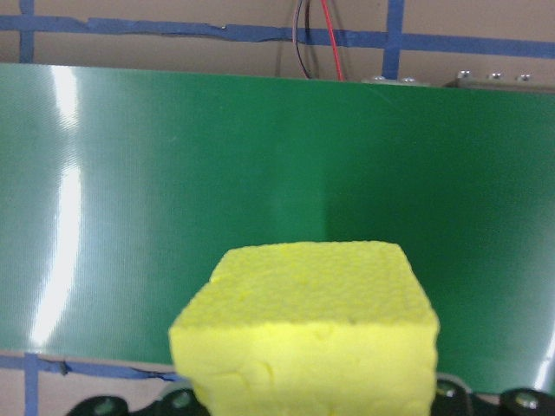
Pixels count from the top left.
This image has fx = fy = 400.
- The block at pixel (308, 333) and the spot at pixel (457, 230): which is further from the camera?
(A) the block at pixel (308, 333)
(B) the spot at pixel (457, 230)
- (B) the spot at pixel (457, 230)
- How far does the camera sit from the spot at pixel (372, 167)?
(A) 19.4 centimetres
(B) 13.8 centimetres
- (A) 19.4 centimetres
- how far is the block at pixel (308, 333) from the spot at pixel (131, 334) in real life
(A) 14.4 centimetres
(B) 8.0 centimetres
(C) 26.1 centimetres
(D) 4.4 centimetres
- (A) 14.4 centimetres
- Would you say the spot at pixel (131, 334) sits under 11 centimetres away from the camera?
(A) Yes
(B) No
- (B) No
